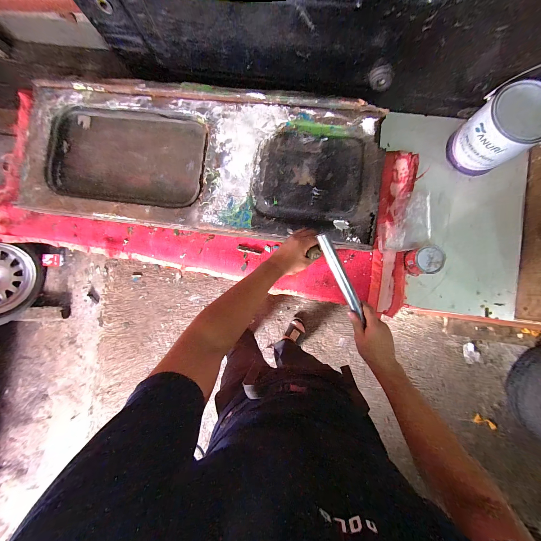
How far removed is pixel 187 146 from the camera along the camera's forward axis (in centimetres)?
63.6

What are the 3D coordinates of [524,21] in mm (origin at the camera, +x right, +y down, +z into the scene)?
(547, -536, 490)

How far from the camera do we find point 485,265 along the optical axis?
0.626 m

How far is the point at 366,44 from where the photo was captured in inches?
20.06

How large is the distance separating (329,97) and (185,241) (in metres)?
0.553

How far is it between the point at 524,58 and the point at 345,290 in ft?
2.246

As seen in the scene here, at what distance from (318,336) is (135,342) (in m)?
1.081

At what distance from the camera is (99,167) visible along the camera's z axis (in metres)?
0.634

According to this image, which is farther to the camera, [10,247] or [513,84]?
[10,247]

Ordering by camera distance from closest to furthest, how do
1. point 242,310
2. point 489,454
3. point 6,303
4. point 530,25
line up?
point 242,310 → point 530,25 → point 489,454 → point 6,303

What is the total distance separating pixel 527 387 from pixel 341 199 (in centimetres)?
140.5

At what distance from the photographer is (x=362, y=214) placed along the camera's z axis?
582 millimetres

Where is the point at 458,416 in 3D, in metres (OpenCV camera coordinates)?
(0.981, 0.759, 1.187)

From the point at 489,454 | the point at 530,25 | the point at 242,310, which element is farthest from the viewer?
the point at 489,454

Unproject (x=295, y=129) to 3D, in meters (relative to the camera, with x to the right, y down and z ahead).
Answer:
(0.065, -0.374, 0.604)

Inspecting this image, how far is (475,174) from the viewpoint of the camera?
632 millimetres

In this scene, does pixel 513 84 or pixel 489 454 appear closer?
pixel 513 84

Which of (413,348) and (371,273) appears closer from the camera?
(371,273)

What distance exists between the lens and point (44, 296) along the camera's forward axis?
148.6cm

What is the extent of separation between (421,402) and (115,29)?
104.0cm

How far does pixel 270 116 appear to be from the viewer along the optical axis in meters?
0.609

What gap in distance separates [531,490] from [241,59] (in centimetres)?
234.1

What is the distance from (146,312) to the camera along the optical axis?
53.43 inches
